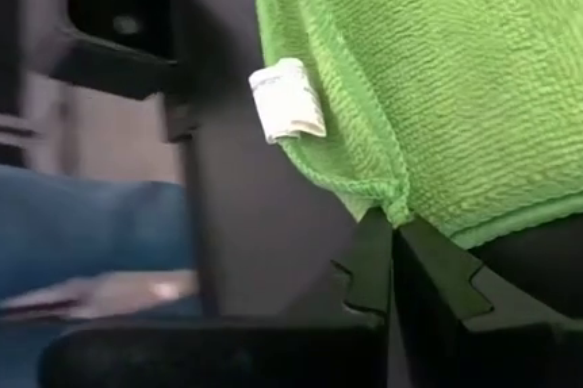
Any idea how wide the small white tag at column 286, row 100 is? About 1.7 cm.
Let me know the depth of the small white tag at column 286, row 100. About 12.0 cm.
